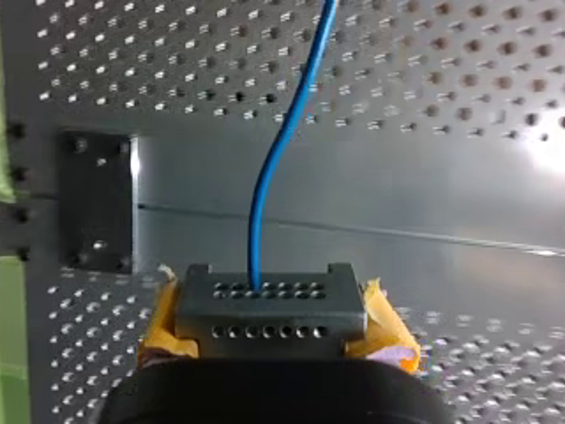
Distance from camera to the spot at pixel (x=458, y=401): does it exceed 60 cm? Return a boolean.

False

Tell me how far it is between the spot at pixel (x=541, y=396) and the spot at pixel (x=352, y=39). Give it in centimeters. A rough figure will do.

27

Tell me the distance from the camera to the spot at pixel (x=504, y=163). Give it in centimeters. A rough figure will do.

34

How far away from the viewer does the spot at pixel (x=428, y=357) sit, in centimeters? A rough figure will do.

37

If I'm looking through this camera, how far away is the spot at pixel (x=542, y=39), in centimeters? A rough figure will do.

32

